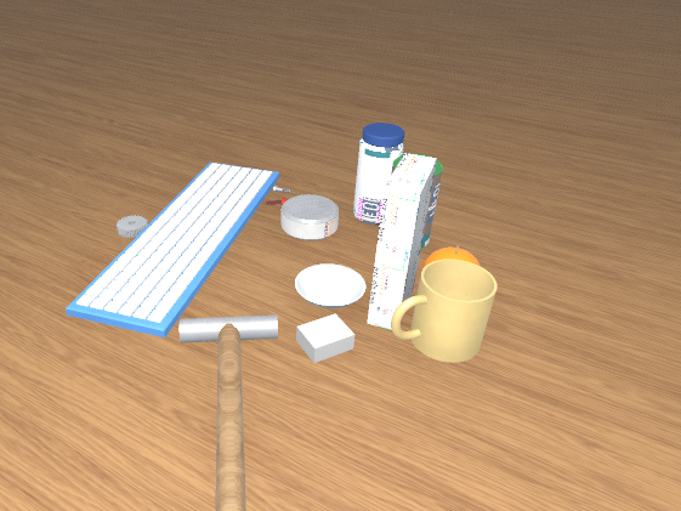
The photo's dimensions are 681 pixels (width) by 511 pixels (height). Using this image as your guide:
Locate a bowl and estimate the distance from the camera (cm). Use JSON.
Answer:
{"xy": [330, 285], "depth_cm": 73.5}

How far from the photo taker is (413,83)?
4.858 feet

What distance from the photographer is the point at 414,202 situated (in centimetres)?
58.3

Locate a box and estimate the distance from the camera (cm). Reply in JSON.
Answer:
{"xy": [399, 236], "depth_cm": 60.8}

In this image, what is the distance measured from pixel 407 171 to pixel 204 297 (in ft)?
0.956

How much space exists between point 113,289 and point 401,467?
1.310ft

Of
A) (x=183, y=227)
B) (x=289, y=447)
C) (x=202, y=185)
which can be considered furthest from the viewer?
(x=202, y=185)

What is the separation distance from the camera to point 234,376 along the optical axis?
562 mm

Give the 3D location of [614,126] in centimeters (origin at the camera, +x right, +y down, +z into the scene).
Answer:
(57.3, -26.9, 128.4)

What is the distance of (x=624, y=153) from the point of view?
1.164 metres

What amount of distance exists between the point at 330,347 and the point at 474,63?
49.78 inches

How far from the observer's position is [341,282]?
2.431ft

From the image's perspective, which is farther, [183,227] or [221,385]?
[183,227]

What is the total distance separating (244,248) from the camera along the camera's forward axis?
0.802 m

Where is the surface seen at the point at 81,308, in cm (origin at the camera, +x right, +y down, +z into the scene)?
(-30.6, 6.3, 64.4)

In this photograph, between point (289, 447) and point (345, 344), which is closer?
point (289, 447)

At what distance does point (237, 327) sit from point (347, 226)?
0.301 meters

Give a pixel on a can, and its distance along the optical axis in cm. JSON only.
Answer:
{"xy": [310, 217], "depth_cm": 81.5}

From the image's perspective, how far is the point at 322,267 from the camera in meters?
0.745

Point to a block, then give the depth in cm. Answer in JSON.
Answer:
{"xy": [324, 338], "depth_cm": 62.5}

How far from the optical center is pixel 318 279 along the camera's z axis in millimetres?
741
